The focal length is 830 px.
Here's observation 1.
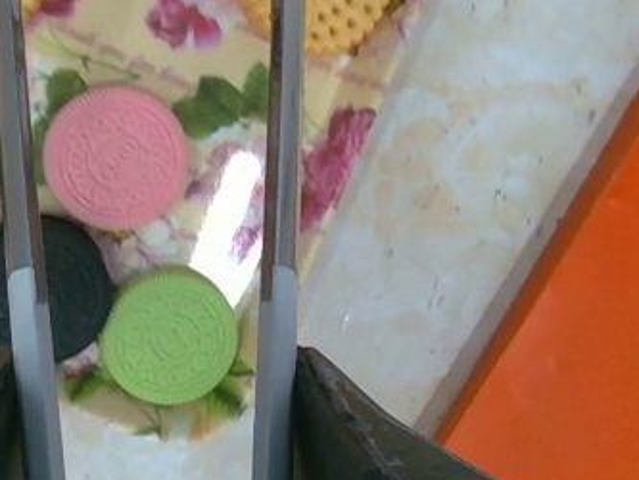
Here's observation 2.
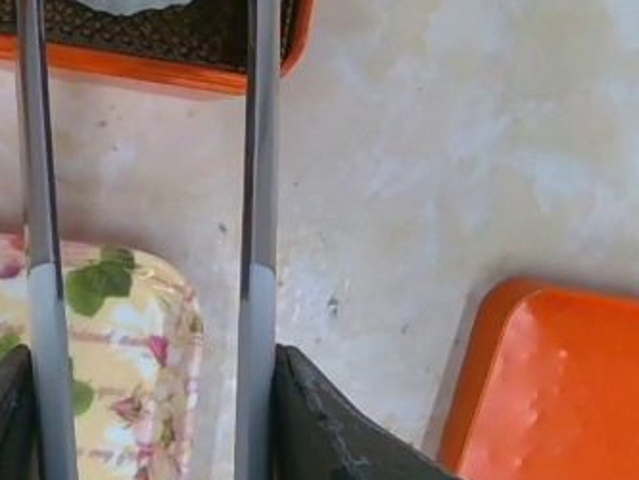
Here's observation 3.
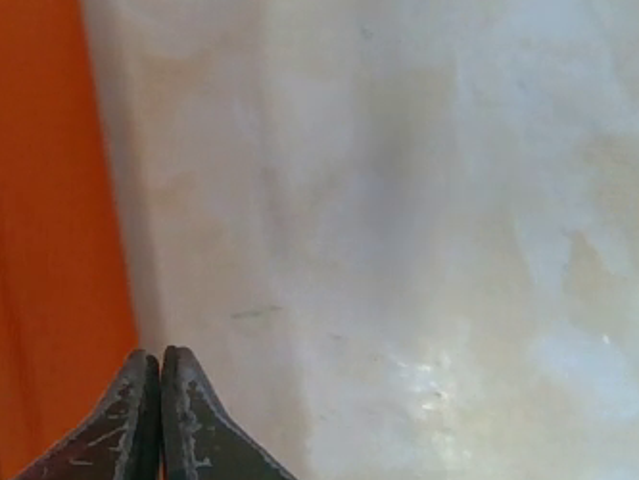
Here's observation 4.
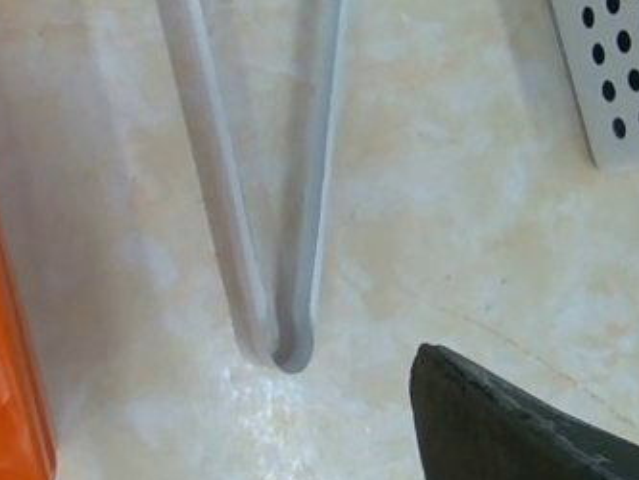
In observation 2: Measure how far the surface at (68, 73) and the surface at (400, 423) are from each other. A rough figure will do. 155 millimeters
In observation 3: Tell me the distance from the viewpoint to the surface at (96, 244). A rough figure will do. Roughly 194 millimeters.
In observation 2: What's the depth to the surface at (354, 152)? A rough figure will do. Around 265 millimeters.
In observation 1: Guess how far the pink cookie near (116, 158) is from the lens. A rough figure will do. The camera is 249 millimeters from the pink cookie near (116, 158).
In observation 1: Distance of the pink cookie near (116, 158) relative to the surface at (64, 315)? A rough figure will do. It's about 51 millimeters.
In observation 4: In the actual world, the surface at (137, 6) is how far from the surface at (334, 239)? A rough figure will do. Around 117 millimeters.
